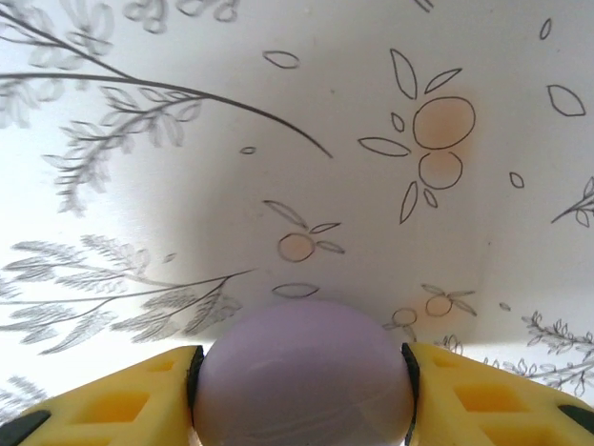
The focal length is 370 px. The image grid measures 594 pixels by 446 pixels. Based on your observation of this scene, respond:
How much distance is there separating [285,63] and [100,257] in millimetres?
65

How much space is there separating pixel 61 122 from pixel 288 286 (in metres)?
0.063

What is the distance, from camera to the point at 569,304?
0.308 feet

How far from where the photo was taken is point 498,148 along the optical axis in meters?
0.078

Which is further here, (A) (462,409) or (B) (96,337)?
(B) (96,337)

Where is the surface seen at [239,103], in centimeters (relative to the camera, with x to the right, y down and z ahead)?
(-1.2, -2.5, 7.7)

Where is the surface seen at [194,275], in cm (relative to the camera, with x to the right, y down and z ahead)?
(-2.6, 1.3, 9.4)

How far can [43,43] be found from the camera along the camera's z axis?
73mm

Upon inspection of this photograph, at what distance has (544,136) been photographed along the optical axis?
0.077 m

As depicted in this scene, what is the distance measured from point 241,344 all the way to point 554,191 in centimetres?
7.6

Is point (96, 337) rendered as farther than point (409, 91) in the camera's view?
Yes

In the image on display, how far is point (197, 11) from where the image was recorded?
70 mm

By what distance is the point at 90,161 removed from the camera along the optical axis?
83 millimetres

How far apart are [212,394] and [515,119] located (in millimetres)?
84

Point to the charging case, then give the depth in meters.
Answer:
(300, 361), 0.075 meters

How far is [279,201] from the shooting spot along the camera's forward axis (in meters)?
0.085

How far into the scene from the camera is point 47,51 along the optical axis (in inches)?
2.89
